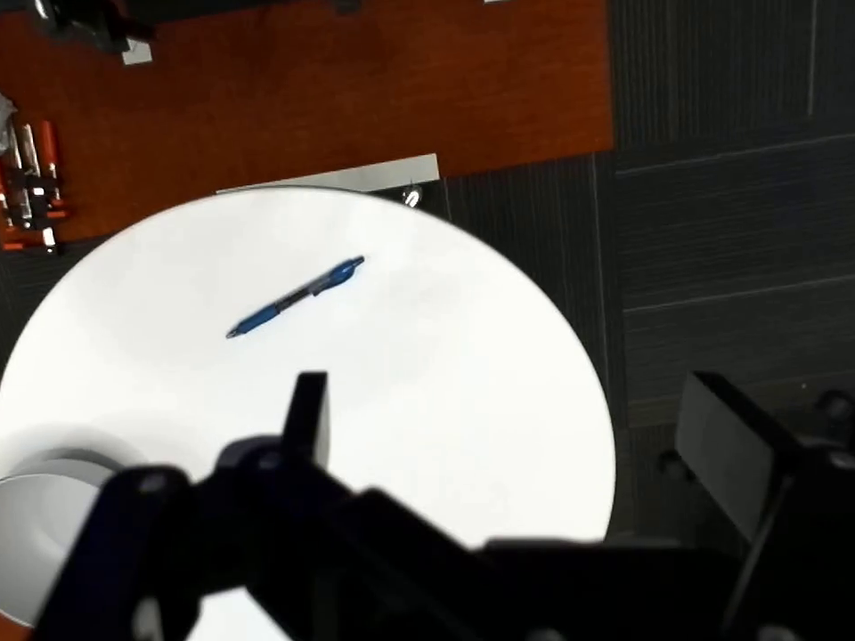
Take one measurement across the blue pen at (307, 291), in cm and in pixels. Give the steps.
Physical span: about 14.2 cm
Edge pixels: (226, 337), (363, 261)
Span in the image = sqrt((363 - 226)^2 + (337 - 261)^2) = 157 px
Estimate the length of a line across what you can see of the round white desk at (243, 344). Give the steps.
Physical span: about 52.5 cm
Edge pixels: (33, 315), (604, 396)
Span in the image = sqrt((604 - 33)^2 + (396 - 315)^2) = 577 px
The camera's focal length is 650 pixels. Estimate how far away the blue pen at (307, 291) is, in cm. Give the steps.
Depth = focal length * physical span / span in the image = 650 * 14.2 / 157 = 58.8 cm
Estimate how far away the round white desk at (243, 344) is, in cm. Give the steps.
Depth = focal length * physical span / span in the image = 650 * 52.5 / 577 = 59.1 cm
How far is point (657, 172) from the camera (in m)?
1.339
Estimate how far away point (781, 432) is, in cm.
12.8
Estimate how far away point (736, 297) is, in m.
1.440
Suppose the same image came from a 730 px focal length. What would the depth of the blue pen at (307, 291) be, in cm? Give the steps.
Depth = focal length * physical span / span in the image = 730 * 14.2 / 157 = 66.0 cm
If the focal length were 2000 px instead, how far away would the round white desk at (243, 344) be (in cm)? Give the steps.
Depth = focal length * physical span / span in the image = 2000 * 52.5 / 577 = 182.0 cm
